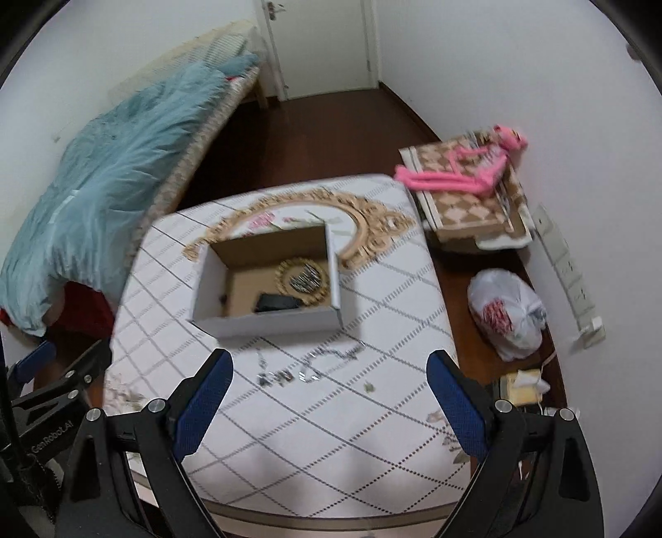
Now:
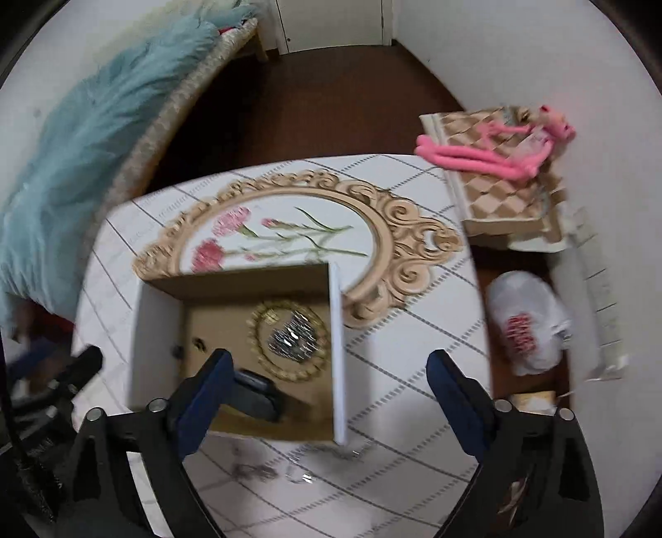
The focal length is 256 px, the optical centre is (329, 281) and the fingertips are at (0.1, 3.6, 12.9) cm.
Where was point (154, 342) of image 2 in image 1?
[208, 291]
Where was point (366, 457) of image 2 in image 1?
[359, 355]
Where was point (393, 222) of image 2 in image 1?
[367, 215]
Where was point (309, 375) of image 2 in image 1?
[317, 300]
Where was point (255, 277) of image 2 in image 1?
[282, 238]
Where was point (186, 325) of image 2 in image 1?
[230, 282]
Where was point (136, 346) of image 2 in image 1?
[199, 288]
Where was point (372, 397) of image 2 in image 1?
[358, 313]
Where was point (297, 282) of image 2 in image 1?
[306, 244]
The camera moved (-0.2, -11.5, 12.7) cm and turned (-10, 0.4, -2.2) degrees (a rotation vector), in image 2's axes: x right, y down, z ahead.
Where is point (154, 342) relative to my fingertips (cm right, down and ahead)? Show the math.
Match in image 1: (208, 291)
Lens distortion: too large to triangulate
Depth ≈ 19.4 cm
Right of the camera ≈ -16.4 cm
Down from the camera ≈ 5.8 cm
From the fingertips = (right, down, depth) − fingertips = (-16.4, 5.8, 19.4) − (0.1, 3.6, 12.9) = (-16.5, 2.2, 6.5) cm
Between the fingers? no
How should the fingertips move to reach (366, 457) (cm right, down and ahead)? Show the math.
Match in image 1: (359, 355)
Lens distortion: too large to triangulate
Depth ≈ 18.2 cm
Right of the camera ≈ 3.2 cm
Down from the camera ≈ 15.3 cm
From the fingertips = (right, down, depth) − fingertips = (3.2, 15.3, 18.2) − (0.1, 3.6, 12.9) = (3.1, 11.7, 5.3) cm
Between the fingers? no
